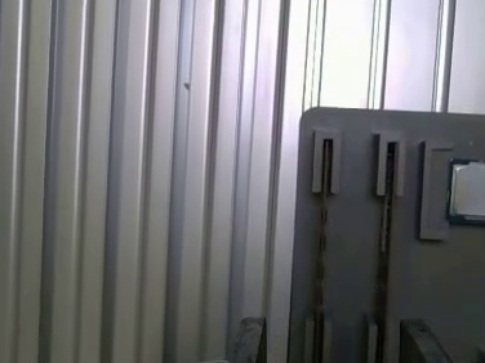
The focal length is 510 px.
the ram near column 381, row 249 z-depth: 29.9 cm
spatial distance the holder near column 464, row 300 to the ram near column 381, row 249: 6.0 cm
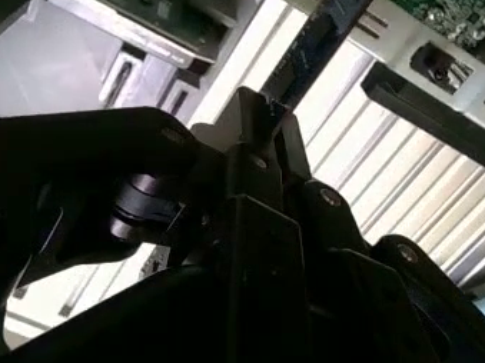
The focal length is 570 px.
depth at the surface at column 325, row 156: 38.4 cm
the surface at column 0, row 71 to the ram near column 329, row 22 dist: 26.4 cm
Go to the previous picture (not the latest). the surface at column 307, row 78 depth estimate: 30.7 cm
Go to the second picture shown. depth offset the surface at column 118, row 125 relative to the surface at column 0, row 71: -23.6 cm
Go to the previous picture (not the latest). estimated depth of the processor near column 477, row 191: 28.0 cm
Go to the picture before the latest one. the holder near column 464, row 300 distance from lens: 29.6 cm
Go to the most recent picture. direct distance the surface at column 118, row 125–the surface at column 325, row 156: 29.1 cm
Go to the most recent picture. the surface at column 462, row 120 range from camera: 21.8 cm
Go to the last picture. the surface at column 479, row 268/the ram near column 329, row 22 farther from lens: the surface at column 479, row 268
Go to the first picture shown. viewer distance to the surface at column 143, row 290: 32.7 cm
